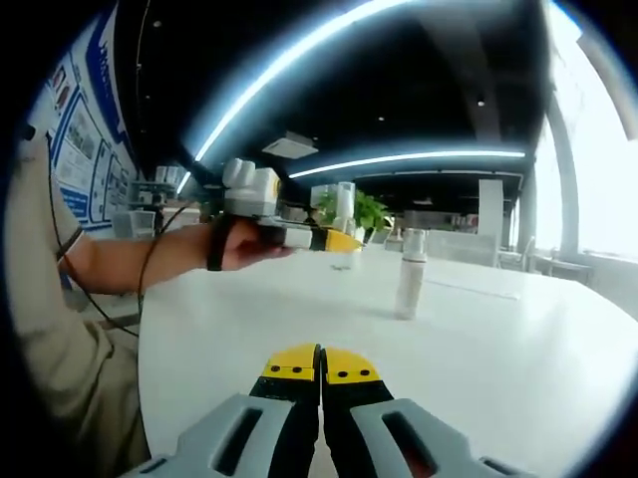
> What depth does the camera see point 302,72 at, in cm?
Depth: 196.8 cm.
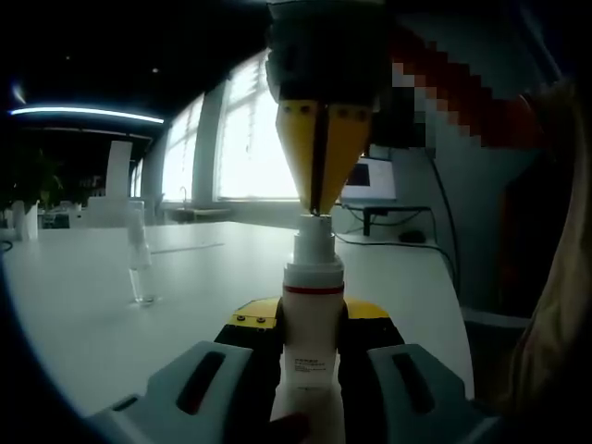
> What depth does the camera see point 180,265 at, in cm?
Depth: 31.8 cm.
